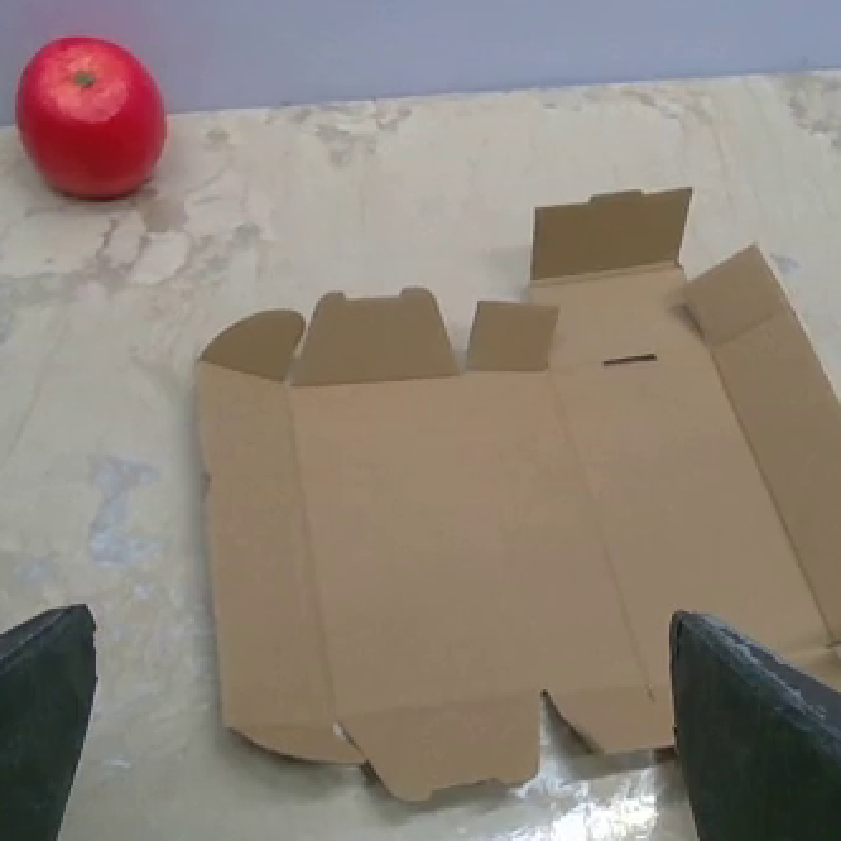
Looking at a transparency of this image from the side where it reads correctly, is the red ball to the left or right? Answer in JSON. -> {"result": "left"}
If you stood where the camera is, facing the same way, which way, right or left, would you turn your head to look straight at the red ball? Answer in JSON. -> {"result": "left"}
